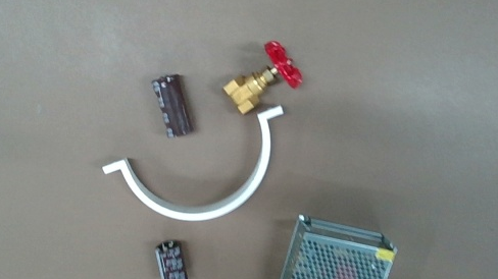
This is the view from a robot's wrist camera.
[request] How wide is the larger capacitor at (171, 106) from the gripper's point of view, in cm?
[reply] About 2.8 centimetres
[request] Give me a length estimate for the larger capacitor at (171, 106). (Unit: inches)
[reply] About 2.4 inches
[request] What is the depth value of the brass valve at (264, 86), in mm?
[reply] About 395 millimetres
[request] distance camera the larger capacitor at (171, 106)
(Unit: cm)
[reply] About 39.9 centimetres
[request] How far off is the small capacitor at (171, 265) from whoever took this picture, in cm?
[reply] About 44.0 centimetres
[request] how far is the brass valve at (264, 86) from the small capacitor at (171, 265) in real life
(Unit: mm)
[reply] About 219 millimetres
